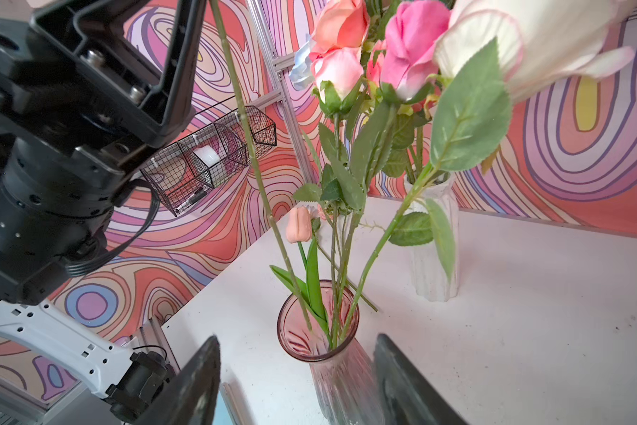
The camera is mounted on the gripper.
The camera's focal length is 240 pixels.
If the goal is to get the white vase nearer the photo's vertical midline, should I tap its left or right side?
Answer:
Right.
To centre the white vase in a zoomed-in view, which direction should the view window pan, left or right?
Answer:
Right.
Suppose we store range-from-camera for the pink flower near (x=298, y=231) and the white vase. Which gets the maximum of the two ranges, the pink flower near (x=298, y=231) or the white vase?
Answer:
The white vase.
